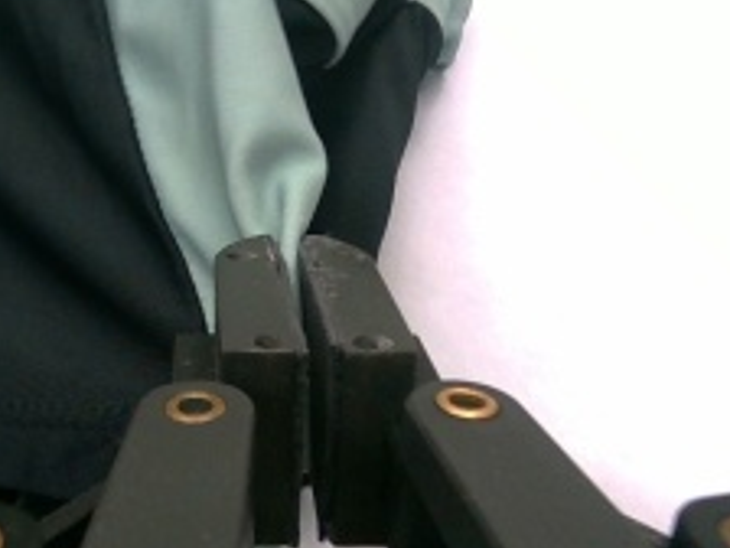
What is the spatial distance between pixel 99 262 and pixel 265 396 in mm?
85

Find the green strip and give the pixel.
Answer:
(223, 135)

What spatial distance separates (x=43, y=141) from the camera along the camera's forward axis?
0.16 m

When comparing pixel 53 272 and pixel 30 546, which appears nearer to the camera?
pixel 30 546

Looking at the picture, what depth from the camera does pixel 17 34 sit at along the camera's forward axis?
160mm

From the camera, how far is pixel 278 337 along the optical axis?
8.6 cm

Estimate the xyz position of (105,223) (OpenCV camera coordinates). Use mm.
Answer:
(-59, -12, 155)

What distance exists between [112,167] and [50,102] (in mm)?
24

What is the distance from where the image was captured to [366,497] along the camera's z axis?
8.7cm

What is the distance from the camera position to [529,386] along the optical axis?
0.565ft

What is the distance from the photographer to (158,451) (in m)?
0.07

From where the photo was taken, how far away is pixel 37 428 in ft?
0.43

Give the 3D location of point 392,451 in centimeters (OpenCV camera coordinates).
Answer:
(0.3, 2.1, 8.3)

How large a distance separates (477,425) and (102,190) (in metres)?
0.12

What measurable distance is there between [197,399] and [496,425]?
31mm

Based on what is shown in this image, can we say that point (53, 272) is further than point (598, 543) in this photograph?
Yes

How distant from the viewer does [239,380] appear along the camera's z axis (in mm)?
82
